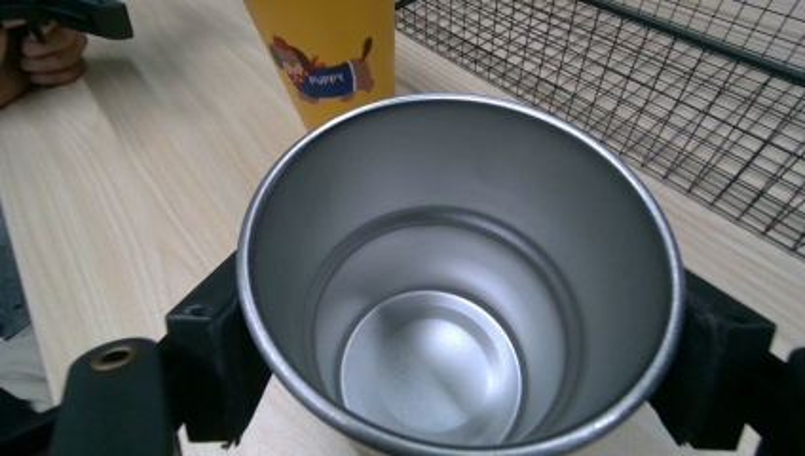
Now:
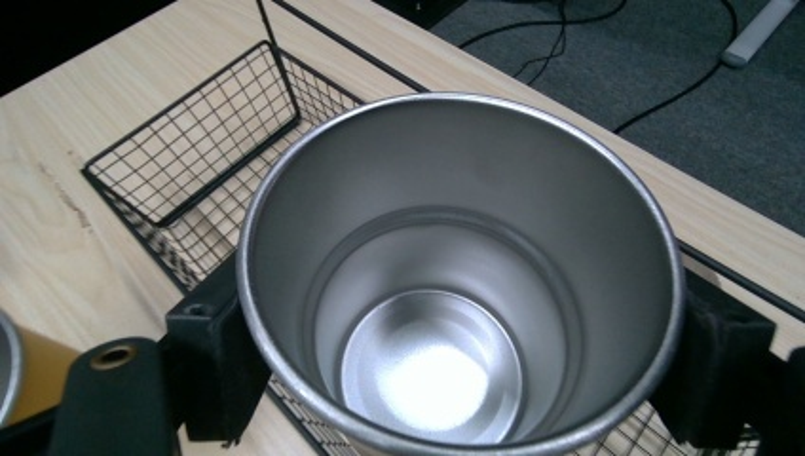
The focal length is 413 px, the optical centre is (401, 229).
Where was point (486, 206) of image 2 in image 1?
moved
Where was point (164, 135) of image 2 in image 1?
out of view
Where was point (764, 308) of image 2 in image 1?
out of view
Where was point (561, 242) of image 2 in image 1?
moved
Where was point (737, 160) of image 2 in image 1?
out of view
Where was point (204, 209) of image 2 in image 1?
[411, 9]
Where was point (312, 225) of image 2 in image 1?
on the gripper
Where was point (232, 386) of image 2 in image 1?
on the gripper
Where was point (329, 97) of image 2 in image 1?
out of view
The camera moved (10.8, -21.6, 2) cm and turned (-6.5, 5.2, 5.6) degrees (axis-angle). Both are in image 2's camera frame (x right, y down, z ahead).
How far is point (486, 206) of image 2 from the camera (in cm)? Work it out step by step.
Same point in image 1: it moved, so can't triangulate
Depth by eye ≈ 10.5 cm
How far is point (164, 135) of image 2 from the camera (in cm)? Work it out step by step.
Same point in image 1: out of view, so can't triangulate
Depth by eye ≈ 35.4 cm
